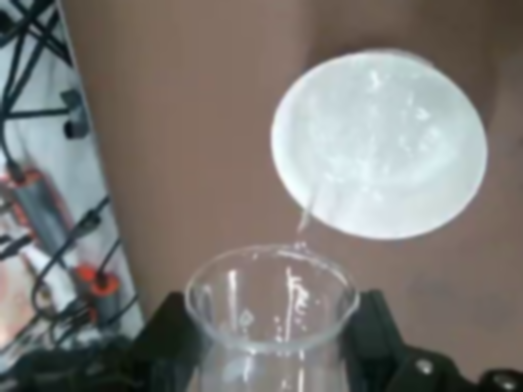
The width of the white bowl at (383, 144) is twelve centimetres.
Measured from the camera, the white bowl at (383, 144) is twenty-four centimetres away.
